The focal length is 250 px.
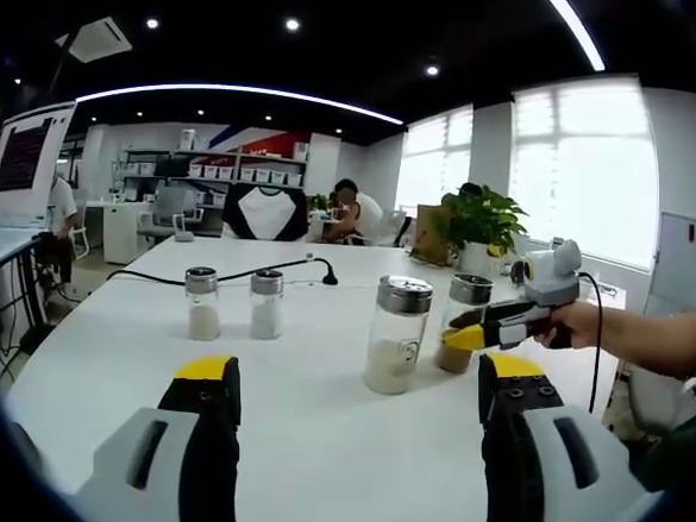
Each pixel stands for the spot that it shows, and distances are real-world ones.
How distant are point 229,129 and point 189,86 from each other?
2064mm

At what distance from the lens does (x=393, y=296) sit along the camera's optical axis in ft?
0.73

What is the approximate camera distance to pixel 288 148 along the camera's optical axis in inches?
189.54

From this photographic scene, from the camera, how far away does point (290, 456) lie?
148 mm

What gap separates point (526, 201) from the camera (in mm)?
2001

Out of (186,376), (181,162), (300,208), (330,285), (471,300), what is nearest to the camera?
(186,376)

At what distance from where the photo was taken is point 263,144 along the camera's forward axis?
465.0cm

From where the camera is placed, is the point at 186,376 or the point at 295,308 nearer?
the point at 186,376

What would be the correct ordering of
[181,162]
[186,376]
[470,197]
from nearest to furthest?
[186,376] < [470,197] < [181,162]

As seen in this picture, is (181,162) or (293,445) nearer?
(293,445)

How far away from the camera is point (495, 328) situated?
0.767ft

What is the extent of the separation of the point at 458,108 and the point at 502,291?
329.7cm

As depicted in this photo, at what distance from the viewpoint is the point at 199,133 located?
4.11 m

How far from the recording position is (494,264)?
85.9cm

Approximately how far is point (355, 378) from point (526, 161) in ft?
9.03

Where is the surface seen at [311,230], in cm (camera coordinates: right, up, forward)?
(-42.9, 35.6, 286.8)

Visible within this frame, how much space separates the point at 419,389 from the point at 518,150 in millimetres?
2826

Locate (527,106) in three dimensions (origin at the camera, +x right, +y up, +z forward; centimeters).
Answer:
(195.1, 168.2, 181.0)

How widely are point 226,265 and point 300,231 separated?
28.39 inches

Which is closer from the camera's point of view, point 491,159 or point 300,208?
point 300,208

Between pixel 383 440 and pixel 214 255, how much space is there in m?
0.71

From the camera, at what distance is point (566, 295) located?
196 mm

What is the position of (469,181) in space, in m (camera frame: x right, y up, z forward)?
(1.494, 0.978, 2.720)
